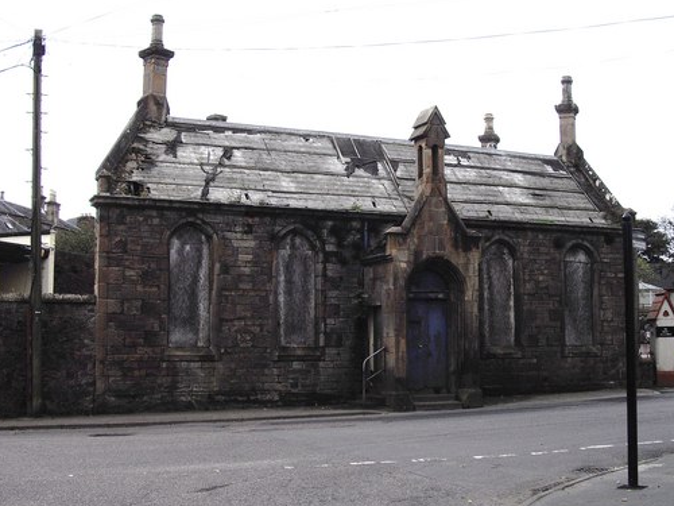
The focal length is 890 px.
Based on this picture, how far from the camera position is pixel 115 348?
20.9 m

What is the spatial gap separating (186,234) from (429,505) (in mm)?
13666

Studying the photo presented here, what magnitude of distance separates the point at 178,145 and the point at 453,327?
28.4 ft

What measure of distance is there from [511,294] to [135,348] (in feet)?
34.7

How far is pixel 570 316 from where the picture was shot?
85.3 feet

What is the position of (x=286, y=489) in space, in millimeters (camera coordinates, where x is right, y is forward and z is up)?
(-578, 10190, -2697)

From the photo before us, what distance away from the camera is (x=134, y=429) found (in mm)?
17858

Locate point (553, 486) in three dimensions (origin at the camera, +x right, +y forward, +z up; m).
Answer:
(2.57, 10.59, -2.77)

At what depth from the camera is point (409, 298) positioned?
2224 centimetres

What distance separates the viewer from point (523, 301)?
2516cm

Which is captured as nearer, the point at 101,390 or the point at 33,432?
the point at 33,432

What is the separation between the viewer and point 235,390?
71.6 ft

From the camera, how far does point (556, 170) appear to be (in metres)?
28.9

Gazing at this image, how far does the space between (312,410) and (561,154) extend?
1383 cm

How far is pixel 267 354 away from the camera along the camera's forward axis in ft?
73.1

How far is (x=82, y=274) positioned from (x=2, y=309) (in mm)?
14463

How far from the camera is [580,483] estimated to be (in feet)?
34.2

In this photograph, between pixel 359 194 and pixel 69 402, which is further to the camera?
pixel 359 194

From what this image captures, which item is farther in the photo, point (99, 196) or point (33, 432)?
point (99, 196)

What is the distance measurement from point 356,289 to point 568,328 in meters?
6.83

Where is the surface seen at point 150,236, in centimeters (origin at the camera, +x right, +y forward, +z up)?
(-447, 2145, 39)
